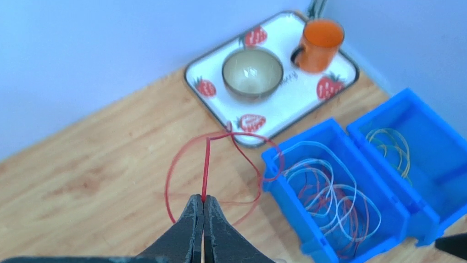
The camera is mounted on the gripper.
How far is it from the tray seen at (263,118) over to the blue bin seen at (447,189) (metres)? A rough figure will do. 0.39m.
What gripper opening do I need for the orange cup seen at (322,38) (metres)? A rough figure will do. 0.08m.
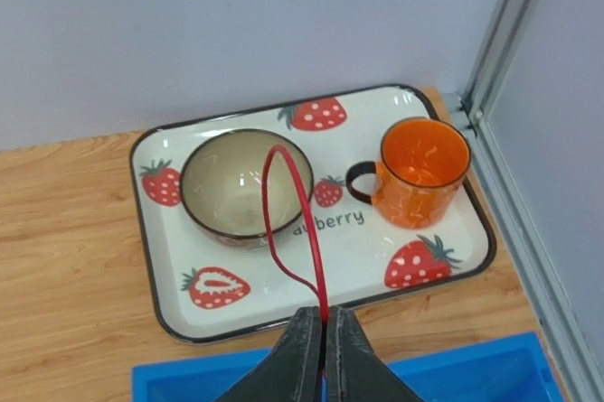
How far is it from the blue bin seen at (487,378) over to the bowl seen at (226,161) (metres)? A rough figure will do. 0.33m.
